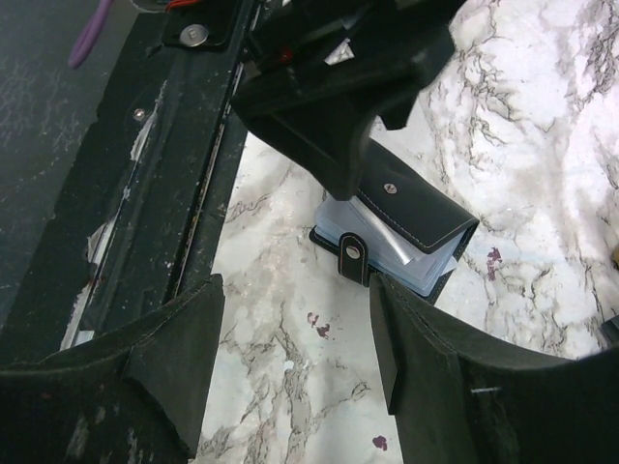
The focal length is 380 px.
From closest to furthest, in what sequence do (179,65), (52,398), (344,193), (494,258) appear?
1. (52,398)
2. (344,193)
3. (494,258)
4. (179,65)

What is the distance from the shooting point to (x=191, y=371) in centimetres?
11.2

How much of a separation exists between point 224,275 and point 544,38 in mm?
354

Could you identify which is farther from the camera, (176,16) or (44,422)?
(176,16)

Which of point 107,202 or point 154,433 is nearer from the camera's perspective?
point 154,433

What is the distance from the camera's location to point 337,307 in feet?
0.899

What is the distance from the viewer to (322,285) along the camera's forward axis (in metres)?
0.281

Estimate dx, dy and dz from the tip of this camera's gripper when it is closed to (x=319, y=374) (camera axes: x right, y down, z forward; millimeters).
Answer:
(11, 76, 110)

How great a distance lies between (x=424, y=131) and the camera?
0.320 metres

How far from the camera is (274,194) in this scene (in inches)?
12.34

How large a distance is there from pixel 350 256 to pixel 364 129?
111 mm

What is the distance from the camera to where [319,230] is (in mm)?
282

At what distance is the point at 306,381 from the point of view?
0.846ft

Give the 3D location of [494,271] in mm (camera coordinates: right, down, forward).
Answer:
(131, 26, 271)

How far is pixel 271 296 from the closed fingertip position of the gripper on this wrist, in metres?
0.138

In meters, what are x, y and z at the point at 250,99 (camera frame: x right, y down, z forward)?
(-0.027, -0.059, 0.165)

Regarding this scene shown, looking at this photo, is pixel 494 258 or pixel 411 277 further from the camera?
pixel 494 258

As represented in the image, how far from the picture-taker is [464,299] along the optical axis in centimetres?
26.6

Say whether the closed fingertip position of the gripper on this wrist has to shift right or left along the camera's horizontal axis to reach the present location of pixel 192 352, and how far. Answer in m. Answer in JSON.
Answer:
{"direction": "left", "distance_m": 0.030}

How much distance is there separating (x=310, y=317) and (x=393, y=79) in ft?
0.620

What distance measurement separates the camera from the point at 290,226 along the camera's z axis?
0.989ft

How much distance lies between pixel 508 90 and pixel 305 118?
0.244m

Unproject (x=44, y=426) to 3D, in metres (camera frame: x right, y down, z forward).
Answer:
(-0.040, 0.029, 0.056)

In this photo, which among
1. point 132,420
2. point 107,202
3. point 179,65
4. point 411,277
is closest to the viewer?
point 132,420

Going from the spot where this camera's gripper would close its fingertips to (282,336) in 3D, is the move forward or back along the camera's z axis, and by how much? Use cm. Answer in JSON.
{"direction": "forward", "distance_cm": 12.1}

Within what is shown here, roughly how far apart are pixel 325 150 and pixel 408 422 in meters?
0.127

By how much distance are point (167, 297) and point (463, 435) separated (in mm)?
271
